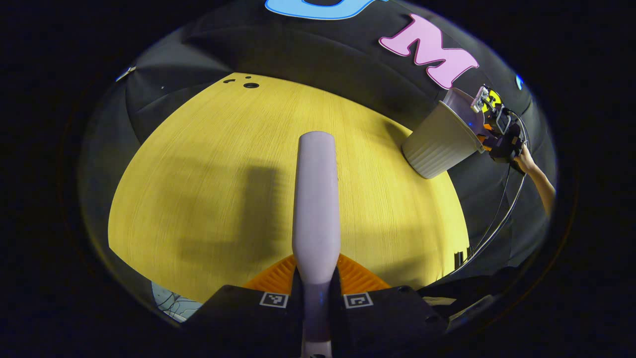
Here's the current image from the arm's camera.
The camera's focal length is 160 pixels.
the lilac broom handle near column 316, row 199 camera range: 11cm
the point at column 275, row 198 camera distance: 24cm
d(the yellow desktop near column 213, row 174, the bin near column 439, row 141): 58cm
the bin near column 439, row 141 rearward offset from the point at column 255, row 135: 8cm
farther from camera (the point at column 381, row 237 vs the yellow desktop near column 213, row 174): The point at column 381, row 237
